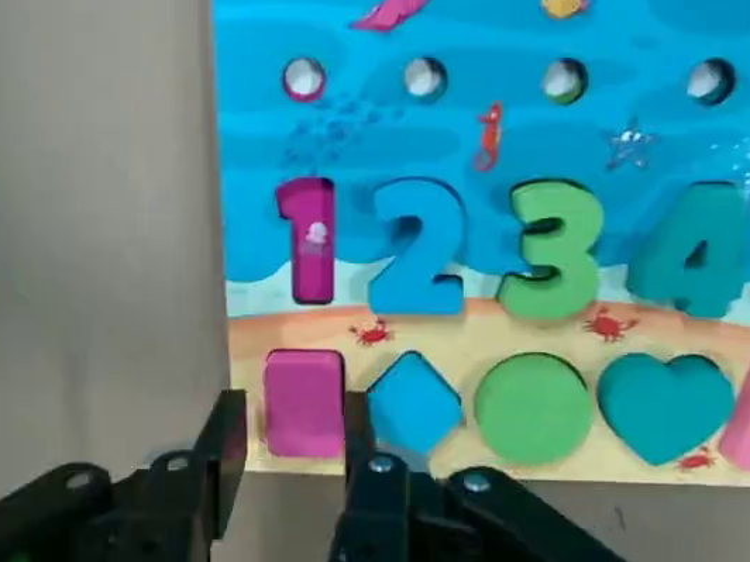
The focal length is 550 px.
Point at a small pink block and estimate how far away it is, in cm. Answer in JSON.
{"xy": [302, 379], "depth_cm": 16.6}
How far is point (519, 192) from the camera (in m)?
0.150
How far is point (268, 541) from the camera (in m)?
0.191
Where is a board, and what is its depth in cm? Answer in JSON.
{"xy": [496, 123], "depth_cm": 14.8}
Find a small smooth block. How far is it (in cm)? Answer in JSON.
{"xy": [663, 407], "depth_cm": 16.1}
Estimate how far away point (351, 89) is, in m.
0.148
